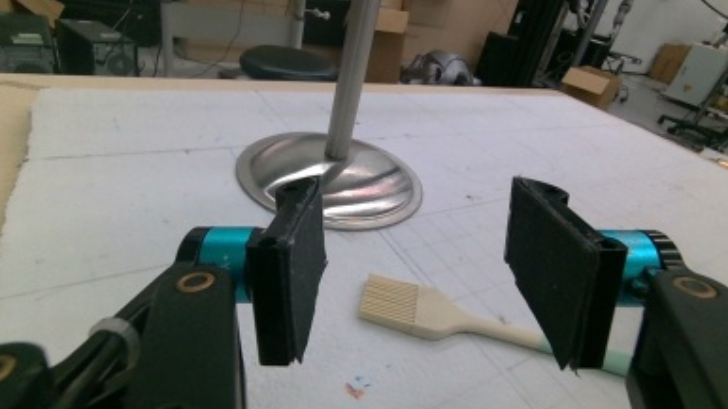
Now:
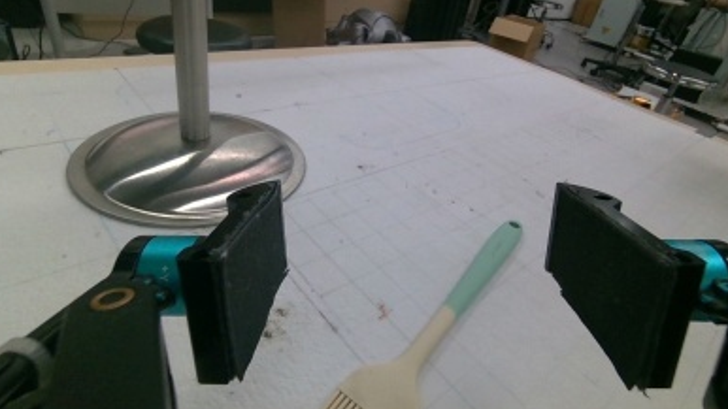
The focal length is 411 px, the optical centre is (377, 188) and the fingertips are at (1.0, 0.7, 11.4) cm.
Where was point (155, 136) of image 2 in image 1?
[299, 149]
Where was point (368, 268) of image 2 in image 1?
[486, 285]
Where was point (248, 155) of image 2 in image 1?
[368, 171]
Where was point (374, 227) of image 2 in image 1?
[487, 250]
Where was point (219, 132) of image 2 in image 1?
[352, 152]
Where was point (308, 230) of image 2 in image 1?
[431, 246]
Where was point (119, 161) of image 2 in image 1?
[273, 166]
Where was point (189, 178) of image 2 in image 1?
[329, 187]
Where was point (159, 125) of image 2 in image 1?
[300, 141]
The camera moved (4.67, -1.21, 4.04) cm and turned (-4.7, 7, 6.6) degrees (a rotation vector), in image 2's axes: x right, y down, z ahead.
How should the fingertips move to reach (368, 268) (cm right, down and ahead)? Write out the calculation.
Match in image 1: (486, 285)
Lens distortion: small
With the camera's turn undone = (486, 285) rotated by (4.7, -7, -6.6) degrees = (441, 238)
Shift in x = 441 - 368 = 73 px
Pixels from centre = 441 - 377 = 64 px
Depth = (focal length · move right - pixels from centre · move ahead) / shift = (411 · 4.67 - 64 · 4.04) / 73 = (1919.37 - 258.56) / 73 = 1660.81 / 73 = 22.8 cm
Right of the camera = (x - centre x) · depth / focal length = (368 - 377) · 22.8 / 411 = -0.5 cm
Down from the camera = (y - centre y) · depth / focal length = (268 - 188) · 22.8 / 411 = 4.4 cm
From the fingertips = (right, down, depth) - fingertips = (-0.5, 4.4, 22.8) - (1.0, 0.7, 11.4) = (-1.5, 3.7, 11.4) cm
Is that point where the fingertips would close? no
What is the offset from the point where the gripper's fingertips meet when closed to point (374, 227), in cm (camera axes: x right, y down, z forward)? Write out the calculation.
Match in image 1: (487, 250)
Lens distortion: small
With the camera's turn undone = (487, 250) rotated by (4.7, -7, -6.6) degrees = (438, 205)
Shift in x = 438 - 374 = 64 px
Pixels from centre = 438 - 377 = 61 px
Depth = (focal length · move right - pixels from centre · move ahead) / shift = (411 · 4.67 - 61 · 4.04) / 64 = (1919.37 - 246.44) / 64 = 1672.93 / 64 = 26.1 cm
Right of the camera = (x - centre x) · depth / focal length = (374 - 377) · 26.1 / 411 = -0.2 cm
Down from the camera = (y - centre y) · depth / focal length = (227 - 188) · 26.1 / 411 = 2.5 cm
From the fingertips = (right, down, depth) - fingertips = (-0.2, 2.5, 26.1) - (1.0, 0.7, 11.4) = (-1.2, 1.8, 14.7) cm
Is that point where the fingertips would close? no
